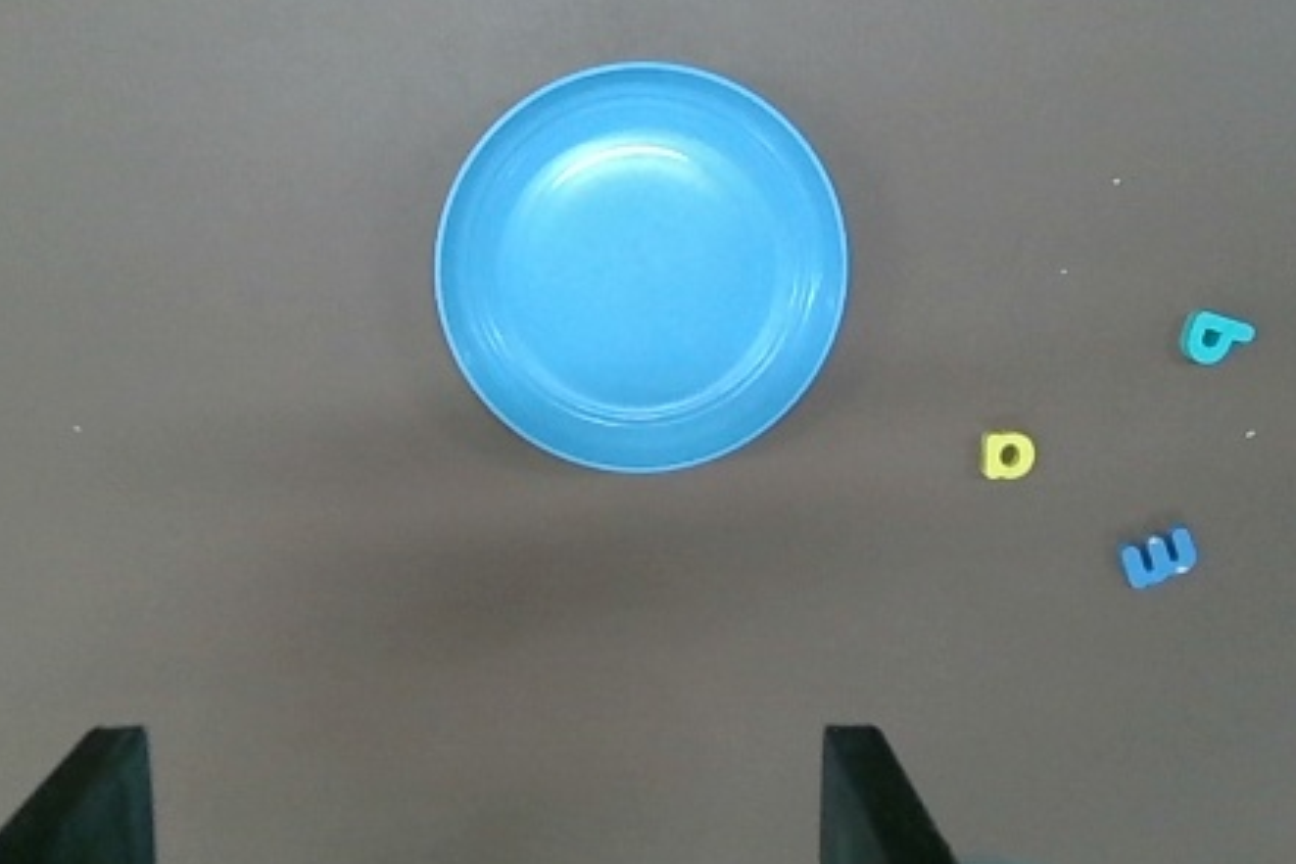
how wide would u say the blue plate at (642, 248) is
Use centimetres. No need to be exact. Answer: about 20 cm
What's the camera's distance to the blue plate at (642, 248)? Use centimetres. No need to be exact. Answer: about 56 cm
